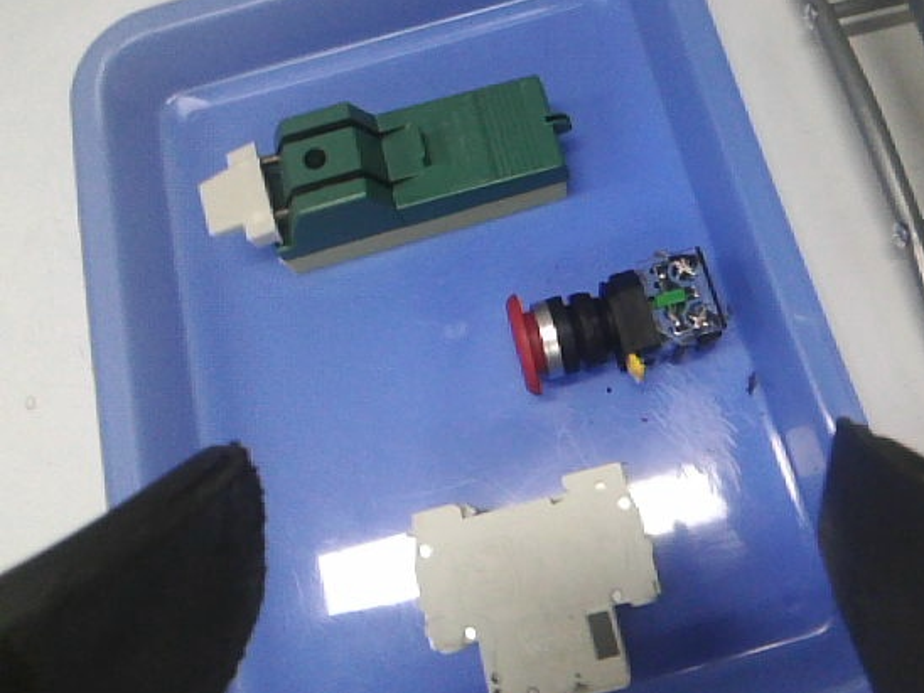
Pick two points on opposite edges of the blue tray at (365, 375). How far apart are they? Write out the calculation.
Physical span ≈ 27.0 cm
Edge pixels: (96, 374), (825, 325)
Span in pixels = √((825 - 96)² + (374 - 325)²) = 731 px
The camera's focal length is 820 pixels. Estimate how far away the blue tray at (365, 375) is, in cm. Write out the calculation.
Depth = focal length × physical span / span in pixels = 820 × 27.0 / 731 = 30.3 cm
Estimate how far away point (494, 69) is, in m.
0.367
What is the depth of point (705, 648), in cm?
28.9
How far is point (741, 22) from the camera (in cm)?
36.8
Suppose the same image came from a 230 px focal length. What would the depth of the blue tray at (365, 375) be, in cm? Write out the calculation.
Depth = focal length × physical span / span in pixels = 230 × 27.0 / 731 = 8.5 cm
